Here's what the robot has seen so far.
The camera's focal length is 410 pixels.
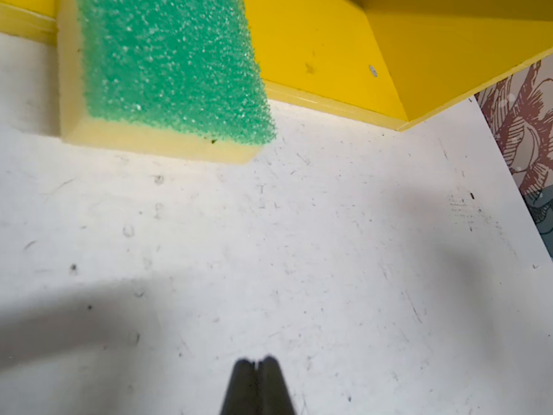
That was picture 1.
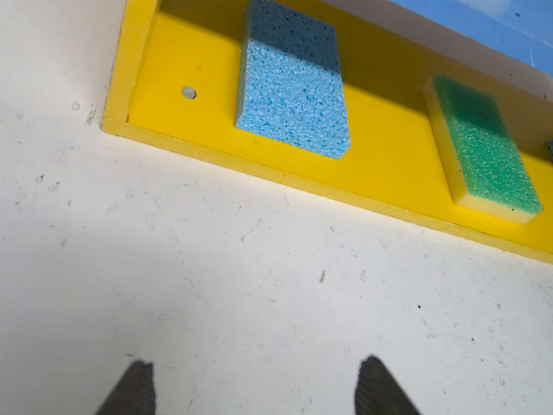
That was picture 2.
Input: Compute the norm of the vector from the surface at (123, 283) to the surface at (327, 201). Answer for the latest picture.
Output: 137 mm.
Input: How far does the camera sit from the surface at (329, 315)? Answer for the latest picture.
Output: 243 mm.
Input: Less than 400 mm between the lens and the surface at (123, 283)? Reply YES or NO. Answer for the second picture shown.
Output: YES.
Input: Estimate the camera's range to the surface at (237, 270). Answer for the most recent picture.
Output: 229 mm.
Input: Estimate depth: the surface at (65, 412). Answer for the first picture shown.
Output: 104 mm.
